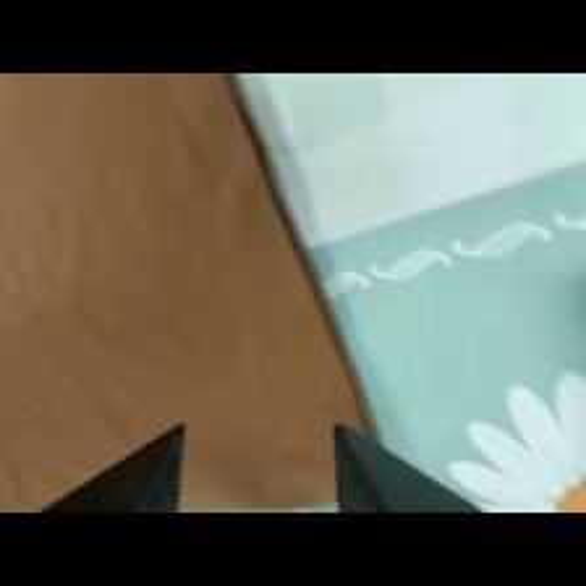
distance from camera to the surface at (419, 255)?
0.241 meters

how far apart the surface at (207, 210) and the surface at (286, 147)
0.053 meters

Depth reading at the surface at (466, 312)?
0.237 meters

What's the range from the camera to the surface at (207, 210)?
0.293 meters

Which one is closer up, the surface at (396, 160) or the surface at (351, 380)?
the surface at (396, 160)

What's the length of the vector from the surface at (351, 380) to the surface at (466, 312)?
0.062 meters

Give me the direct distance from the surface at (419, 255) to the surface at (396, 160).
0.038 meters

